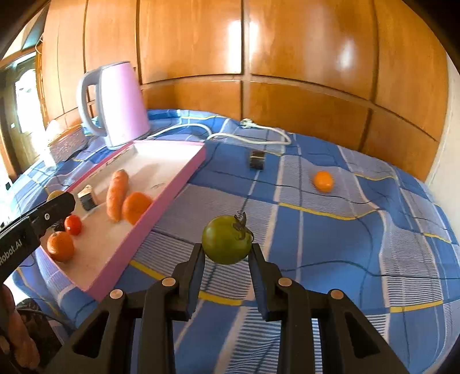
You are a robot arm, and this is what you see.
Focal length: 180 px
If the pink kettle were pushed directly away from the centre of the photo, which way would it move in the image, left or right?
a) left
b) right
a)
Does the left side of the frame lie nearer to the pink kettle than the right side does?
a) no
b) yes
b)
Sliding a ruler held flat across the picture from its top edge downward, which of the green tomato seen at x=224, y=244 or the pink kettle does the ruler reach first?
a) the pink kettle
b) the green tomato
a)
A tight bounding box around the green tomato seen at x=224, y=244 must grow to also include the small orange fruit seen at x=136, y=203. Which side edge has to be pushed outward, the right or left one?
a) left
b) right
a)
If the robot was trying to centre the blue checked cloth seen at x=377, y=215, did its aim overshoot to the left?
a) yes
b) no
a)
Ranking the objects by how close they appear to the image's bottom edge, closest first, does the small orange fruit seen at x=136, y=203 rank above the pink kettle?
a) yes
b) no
a)
